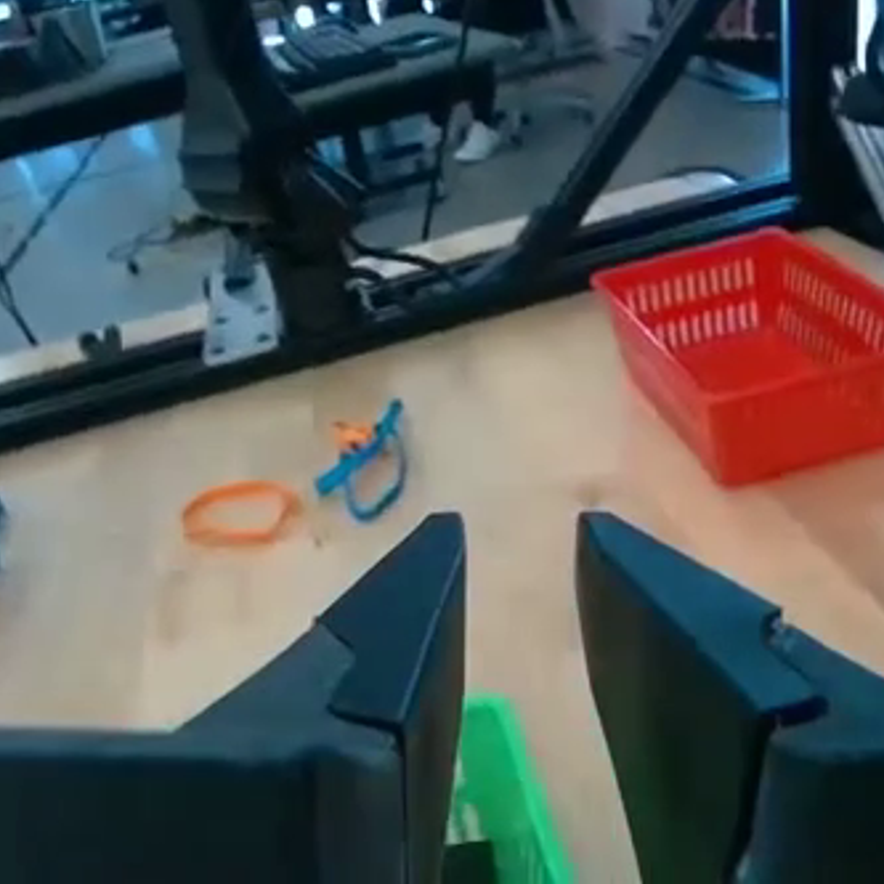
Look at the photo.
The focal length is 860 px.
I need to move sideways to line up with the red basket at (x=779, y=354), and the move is 16.9 centimeters to the right.
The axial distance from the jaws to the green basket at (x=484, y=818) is 9.8 centimeters.
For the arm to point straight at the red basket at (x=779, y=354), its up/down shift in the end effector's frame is 7.4 centimeters down.
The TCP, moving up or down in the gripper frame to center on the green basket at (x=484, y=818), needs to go 14.1 centimeters down.
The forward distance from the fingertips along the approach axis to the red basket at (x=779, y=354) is 35.6 centimeters.
